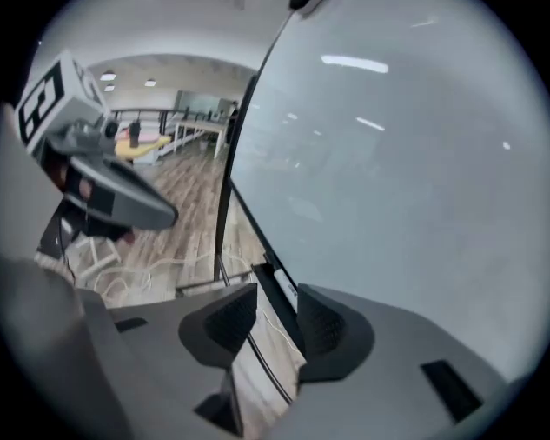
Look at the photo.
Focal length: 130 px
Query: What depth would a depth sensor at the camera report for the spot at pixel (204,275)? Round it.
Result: ~0.93 m
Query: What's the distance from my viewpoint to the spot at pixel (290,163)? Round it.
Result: ~0.18 m
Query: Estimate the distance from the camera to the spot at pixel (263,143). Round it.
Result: ~0.24 m
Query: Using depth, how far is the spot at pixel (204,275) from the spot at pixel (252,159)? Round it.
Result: ~1.00 m
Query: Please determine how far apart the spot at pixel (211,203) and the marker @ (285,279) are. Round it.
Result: ~1.69 m
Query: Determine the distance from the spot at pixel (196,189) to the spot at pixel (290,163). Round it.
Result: ~2.00 m
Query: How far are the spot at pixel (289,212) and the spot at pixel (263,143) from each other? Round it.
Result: ~0.16 m
